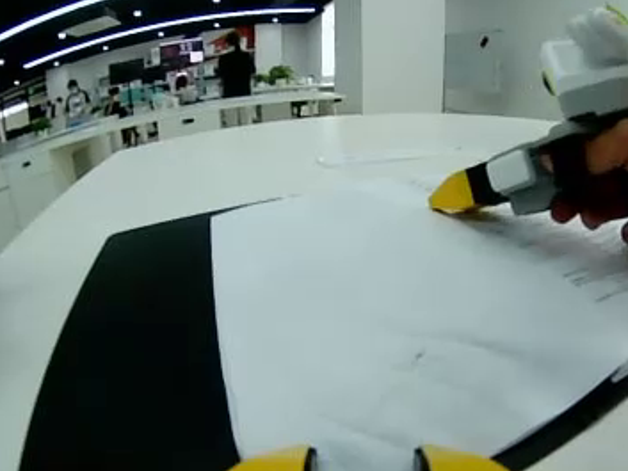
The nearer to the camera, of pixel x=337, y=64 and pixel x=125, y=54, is pixel x=337, y=64.
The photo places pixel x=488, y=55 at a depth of 2.81 meters.
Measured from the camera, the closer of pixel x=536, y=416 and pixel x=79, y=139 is pixel x=536, y=416.
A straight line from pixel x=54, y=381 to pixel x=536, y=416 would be 0.23 meters long.
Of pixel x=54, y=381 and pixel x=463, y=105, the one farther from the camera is pixel x=463, y=105.
